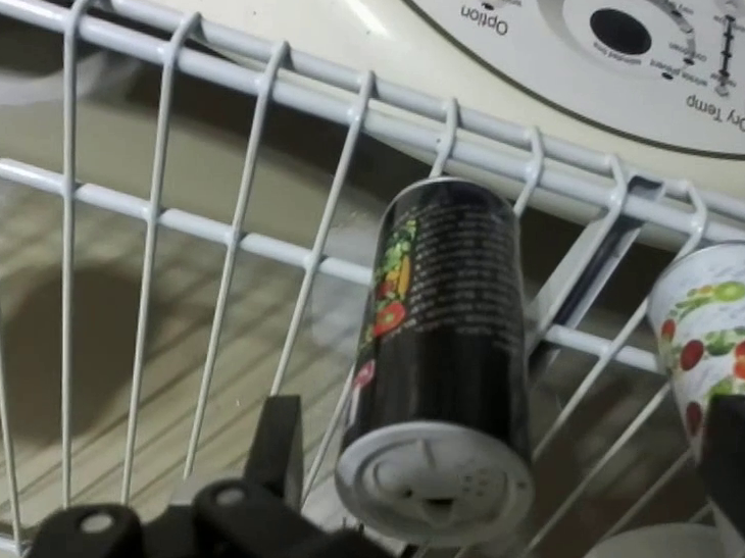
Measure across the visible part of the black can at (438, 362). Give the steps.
Physical size: about 3.8 cm
Endpoints: (355, 362), (527, 362)
Size in the image = 527 - 355 = 172 px
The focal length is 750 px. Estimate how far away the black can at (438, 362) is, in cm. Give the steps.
Depth = focal length * physical size / size in the image = 750 * 3.8 / 172 = 16.6 cm
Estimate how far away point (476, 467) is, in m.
0.149
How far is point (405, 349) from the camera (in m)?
0.159
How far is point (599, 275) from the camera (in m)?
0.228
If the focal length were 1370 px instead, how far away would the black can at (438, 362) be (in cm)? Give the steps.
Depth = focal length * physical size / size in the image = 1370 * 3.8 / 172 = 30.3 cm
